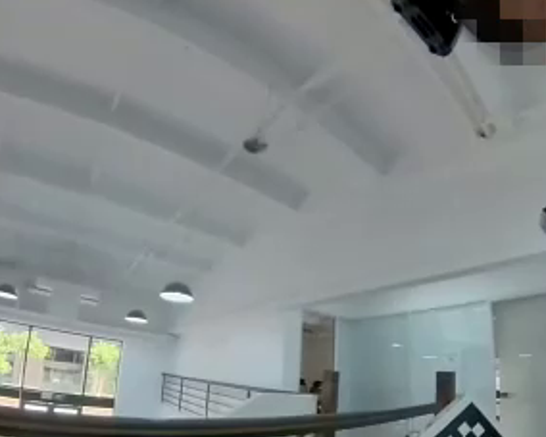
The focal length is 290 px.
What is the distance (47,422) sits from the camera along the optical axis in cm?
51.6

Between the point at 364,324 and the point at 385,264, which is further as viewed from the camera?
the point at 364,324

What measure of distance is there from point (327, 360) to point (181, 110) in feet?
16.372

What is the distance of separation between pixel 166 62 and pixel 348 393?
5.849m

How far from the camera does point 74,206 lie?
4.611 metres

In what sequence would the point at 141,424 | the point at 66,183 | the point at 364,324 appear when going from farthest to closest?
1. the point at 364,324
2. the point at 66,183
3. the point at 141,424

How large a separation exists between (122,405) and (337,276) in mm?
6475

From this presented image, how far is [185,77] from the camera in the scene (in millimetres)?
2943

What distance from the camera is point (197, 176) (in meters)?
4.244

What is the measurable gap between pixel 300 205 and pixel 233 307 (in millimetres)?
2210

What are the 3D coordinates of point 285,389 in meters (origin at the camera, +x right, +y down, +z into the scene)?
(0.210, 2.656, 4.004)

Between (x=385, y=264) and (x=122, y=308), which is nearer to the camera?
(x=385, y=264)

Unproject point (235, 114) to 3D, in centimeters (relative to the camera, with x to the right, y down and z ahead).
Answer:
(-41.2, -118.1, 334.2)

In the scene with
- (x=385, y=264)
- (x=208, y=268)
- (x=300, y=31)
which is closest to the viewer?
(x=300, y=31)

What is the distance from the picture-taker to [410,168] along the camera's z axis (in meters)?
3.340

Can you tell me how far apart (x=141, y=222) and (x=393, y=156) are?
4.205 metres

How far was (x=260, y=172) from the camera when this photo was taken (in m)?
4.145

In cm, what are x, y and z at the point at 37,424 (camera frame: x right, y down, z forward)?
(-62.3, 48.8, 49.5)

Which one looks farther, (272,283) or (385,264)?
(272,283)

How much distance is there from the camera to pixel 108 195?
4.313 m

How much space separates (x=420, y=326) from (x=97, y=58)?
573.1 centimetres

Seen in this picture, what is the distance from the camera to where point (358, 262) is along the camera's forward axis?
340.5cm

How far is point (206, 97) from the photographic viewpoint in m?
3.153
